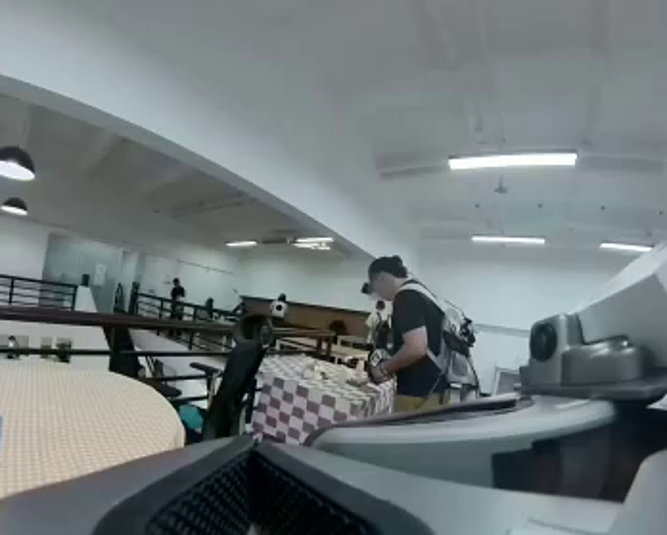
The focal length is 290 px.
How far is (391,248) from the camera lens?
18.669ft

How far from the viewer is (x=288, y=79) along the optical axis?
9.916ft

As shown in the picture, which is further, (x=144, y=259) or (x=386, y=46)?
(x=144, y=259)

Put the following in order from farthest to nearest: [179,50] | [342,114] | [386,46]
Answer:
[342,114] → [386,46] → [179,50]

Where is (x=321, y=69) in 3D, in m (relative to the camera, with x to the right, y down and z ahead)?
(-0.037, -2.224, 3.022)

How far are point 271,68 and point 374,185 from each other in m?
2.68

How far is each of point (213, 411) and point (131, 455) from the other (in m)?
0.76

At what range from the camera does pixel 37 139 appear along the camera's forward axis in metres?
3.48

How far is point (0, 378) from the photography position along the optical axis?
575 millimetres

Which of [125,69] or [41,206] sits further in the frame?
[41,206]

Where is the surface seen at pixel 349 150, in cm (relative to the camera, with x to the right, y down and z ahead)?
(28.3, -173.0, 429.3)

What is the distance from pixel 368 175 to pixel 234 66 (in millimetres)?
2875

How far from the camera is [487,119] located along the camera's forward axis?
359.1 cm

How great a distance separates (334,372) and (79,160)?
659.2 centimetres

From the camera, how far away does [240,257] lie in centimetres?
782.0

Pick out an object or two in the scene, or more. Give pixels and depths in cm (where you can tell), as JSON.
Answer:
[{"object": "person", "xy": [418, 336]}, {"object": "round table", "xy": [54, 388], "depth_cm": 70.5}, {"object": "purple-checked table", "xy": [311, 384], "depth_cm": 184.6}]

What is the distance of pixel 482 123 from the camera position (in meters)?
3.68

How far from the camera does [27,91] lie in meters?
0.95
